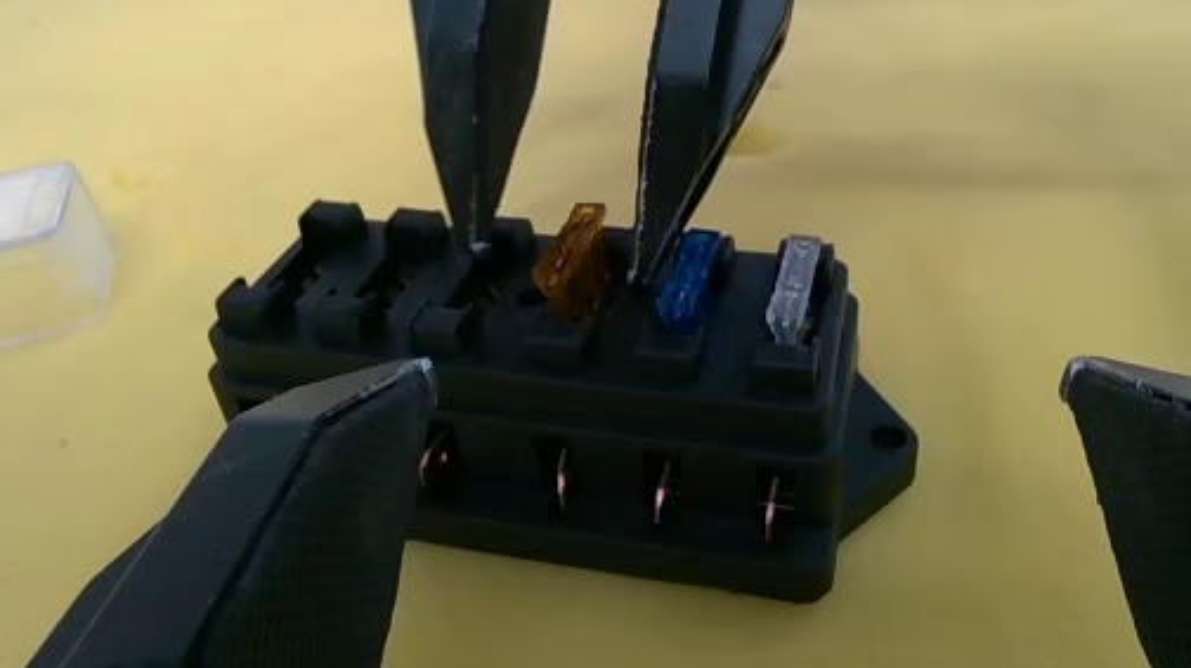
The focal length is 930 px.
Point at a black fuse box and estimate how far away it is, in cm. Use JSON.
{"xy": [712, 456], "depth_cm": 12.2}
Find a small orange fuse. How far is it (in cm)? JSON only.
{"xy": [570, 270], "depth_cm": 12.8}
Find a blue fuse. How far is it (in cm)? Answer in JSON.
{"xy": [686, 298], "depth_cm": 12.6}
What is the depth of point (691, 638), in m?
0.125
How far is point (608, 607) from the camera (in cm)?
13.1
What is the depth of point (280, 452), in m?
0.071
